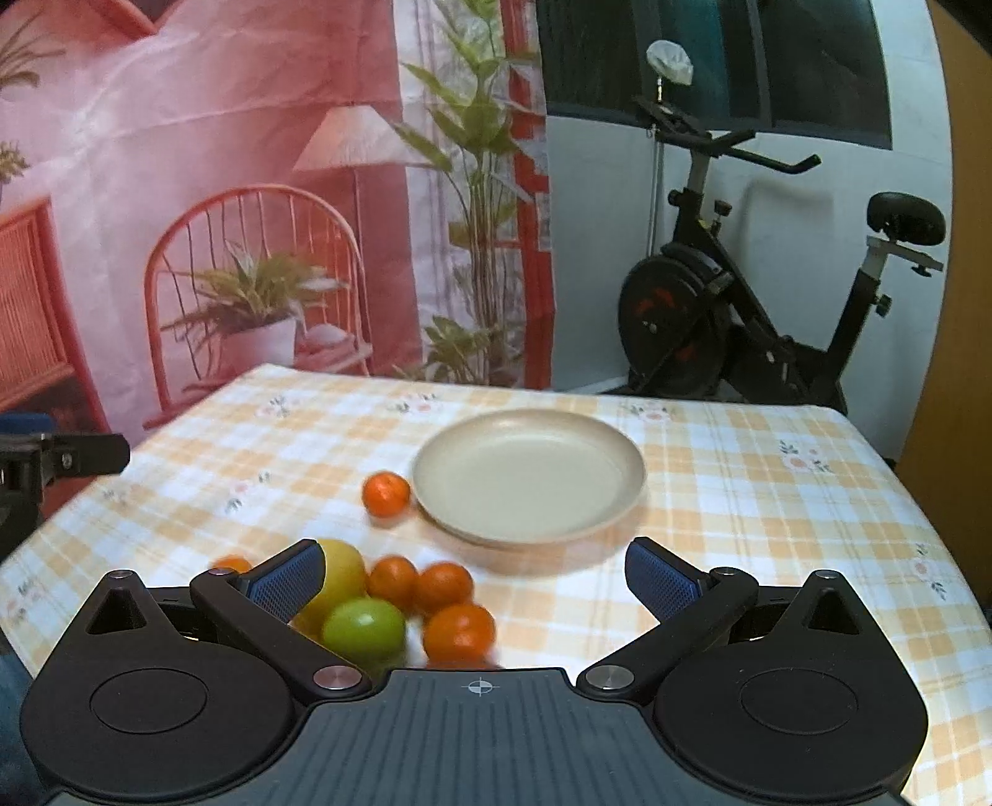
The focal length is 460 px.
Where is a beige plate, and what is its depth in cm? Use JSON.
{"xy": [527, 478], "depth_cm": 40.4}
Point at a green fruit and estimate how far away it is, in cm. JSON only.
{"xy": [364, 630], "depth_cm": 23.4}
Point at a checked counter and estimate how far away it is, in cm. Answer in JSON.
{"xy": [775, 527], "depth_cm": 31.5}
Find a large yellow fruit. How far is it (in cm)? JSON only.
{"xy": [345, 574], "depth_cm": 26.7}
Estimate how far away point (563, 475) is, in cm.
40.2
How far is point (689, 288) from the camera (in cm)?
120.1
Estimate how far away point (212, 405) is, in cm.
60.5
